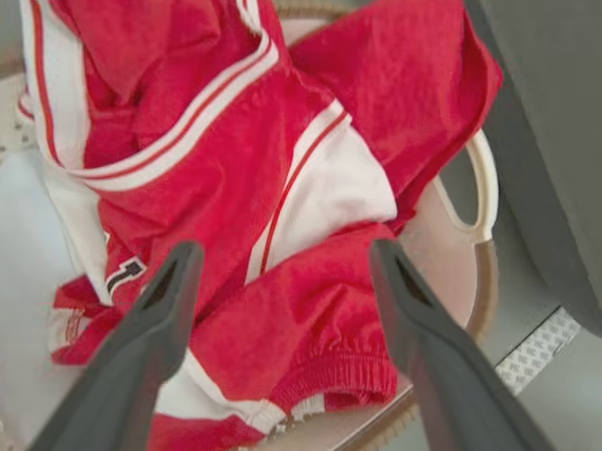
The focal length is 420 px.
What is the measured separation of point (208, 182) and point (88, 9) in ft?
0.326

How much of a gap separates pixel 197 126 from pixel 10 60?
8.8 centimetres

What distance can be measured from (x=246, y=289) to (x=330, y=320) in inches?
1.77

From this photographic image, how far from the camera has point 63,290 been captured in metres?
0.224

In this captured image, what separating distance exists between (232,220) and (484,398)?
7.01 inches

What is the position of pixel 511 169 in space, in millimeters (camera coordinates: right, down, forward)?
(201, -53, 404)

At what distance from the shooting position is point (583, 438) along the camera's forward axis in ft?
1.624

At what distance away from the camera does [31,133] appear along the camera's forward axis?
0.687 ft

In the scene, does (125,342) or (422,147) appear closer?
(125,342)

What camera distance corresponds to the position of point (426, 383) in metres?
0.075

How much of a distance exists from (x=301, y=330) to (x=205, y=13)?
6.12 inches

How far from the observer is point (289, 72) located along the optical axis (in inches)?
8.95

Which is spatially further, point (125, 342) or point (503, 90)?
point (503, 90)

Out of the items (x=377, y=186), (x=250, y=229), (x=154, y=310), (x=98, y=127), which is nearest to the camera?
(x=154, y=310)

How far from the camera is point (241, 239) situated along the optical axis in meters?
0.224

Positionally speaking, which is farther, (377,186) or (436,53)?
(377,186)

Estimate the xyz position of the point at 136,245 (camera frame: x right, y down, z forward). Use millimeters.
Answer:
(-90, 11, 222)

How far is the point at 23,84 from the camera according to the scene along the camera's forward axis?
0.175 m

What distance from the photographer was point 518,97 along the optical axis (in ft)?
1.178

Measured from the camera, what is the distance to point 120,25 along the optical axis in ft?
0.546

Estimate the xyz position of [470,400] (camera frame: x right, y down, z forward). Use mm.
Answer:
(26, 27, 64)

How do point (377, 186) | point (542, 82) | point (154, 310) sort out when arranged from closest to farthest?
1. point (154, 310)
2. point (377, 186)
3. point (542, 82)

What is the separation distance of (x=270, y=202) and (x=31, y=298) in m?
0.141
